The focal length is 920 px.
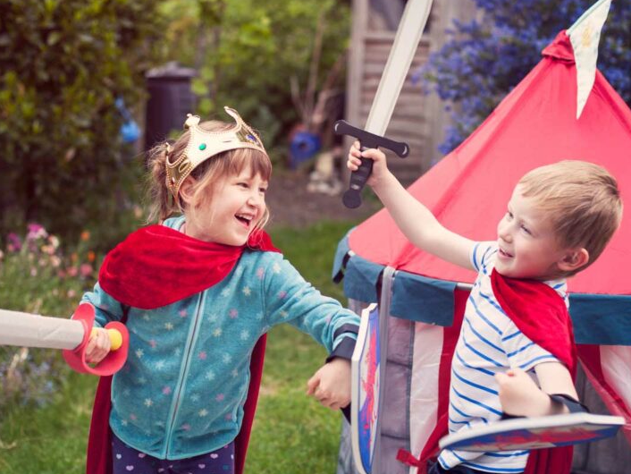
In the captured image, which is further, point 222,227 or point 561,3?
point 561,3

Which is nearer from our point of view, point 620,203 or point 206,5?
point 620,203

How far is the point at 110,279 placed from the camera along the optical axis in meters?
2.20

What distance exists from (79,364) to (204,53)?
648 centimetres

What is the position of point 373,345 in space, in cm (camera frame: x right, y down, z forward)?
(13, 24, 206)

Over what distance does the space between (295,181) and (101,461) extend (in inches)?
312

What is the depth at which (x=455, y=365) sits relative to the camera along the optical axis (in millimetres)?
2086

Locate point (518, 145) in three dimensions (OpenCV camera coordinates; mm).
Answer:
(615, -277, 2791)

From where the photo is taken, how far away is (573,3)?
15.9ft

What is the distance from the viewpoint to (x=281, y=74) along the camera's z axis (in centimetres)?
1150

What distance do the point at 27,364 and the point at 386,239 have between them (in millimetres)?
2197

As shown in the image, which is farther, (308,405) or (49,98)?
(49,98)

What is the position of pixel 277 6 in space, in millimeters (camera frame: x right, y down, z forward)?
(-497, -3013, 12118)

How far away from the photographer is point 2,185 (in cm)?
557

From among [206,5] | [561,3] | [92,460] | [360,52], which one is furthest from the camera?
[360,52]

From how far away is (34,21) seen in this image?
5.07 meters

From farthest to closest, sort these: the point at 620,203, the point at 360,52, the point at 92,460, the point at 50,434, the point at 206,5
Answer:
the point at 360,52, the point at 206,5, the point at 50,434, the point at 92,460, the point at 620,203

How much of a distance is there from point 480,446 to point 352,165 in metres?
0.68

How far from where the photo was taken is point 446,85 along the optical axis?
5.21 m

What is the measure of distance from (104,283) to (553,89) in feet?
4.98

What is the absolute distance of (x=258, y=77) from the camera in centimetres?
1158

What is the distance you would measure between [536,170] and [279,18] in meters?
10.3

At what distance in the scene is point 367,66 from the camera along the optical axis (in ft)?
30.8
